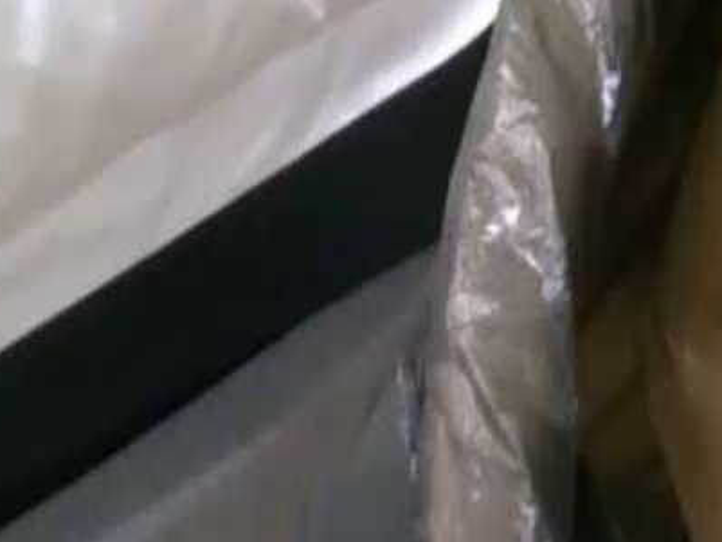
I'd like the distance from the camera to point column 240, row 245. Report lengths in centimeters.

The depth is 45.4 centimeters.

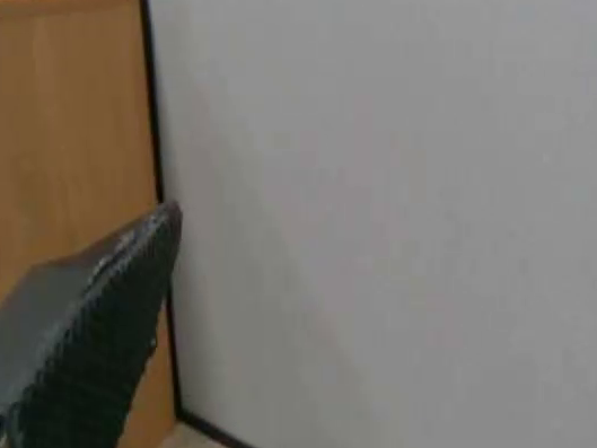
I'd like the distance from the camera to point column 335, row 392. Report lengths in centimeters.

The depth is 58.4 centimeters.

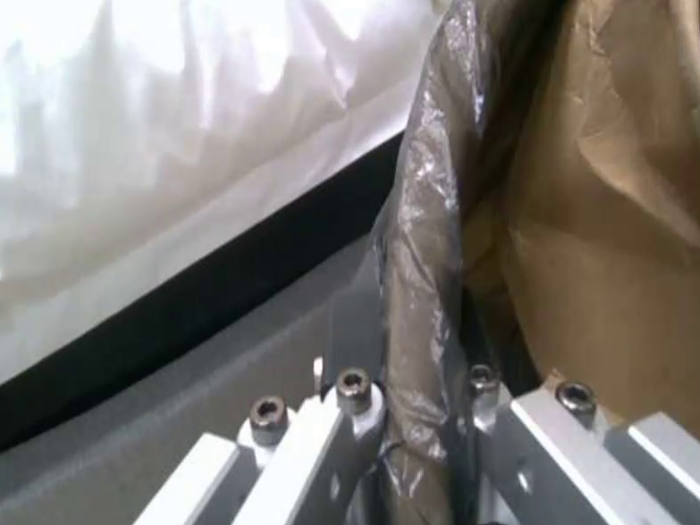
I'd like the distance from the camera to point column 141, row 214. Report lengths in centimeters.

The depth is 33.6 centimeters.

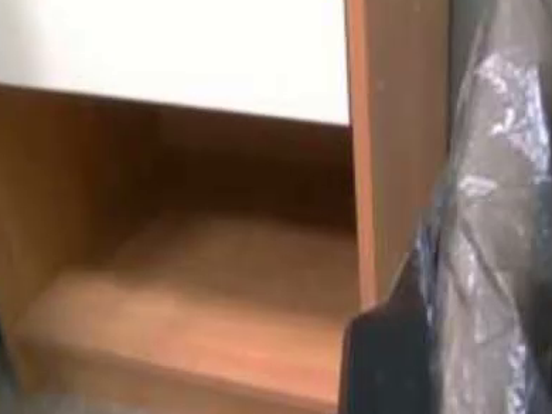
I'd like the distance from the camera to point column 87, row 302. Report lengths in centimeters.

The depth is 73.5 centimeters.

